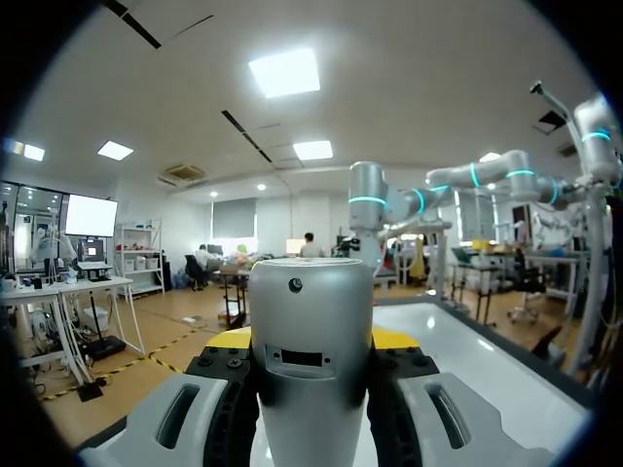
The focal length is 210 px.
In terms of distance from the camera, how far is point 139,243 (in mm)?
3425

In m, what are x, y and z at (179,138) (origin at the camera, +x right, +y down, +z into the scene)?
(-2.026, -1.512, 2.282)

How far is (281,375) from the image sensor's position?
0.218 ft

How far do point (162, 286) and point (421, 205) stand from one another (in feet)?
16.486

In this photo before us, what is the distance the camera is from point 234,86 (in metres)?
1.572

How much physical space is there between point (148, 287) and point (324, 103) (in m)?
4.818

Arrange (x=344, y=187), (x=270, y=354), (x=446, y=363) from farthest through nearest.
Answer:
(x=344, y=187) → (x=446, y=363) → (x=270, y=354)

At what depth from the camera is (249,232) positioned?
16.626 feet

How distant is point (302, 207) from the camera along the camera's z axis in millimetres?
5132

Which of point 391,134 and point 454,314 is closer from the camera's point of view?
point 454,314

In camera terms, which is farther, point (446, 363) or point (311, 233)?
point (311, 233)

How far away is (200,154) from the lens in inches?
114.47

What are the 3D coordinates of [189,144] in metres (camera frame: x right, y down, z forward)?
(-1.977, -1.497, 2.509)

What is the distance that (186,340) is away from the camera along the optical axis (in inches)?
68.70

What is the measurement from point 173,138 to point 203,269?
11.292 ft

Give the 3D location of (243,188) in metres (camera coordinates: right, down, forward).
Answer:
(-1.751, -1.263, 4.654)

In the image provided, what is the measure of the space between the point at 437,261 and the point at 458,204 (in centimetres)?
345.4

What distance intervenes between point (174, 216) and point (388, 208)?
5503mm

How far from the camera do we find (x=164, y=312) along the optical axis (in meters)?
2.414

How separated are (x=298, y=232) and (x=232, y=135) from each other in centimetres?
296.6

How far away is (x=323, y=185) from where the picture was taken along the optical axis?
190.78 inches

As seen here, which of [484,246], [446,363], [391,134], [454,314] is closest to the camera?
[446,363]

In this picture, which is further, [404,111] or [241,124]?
[241,124]
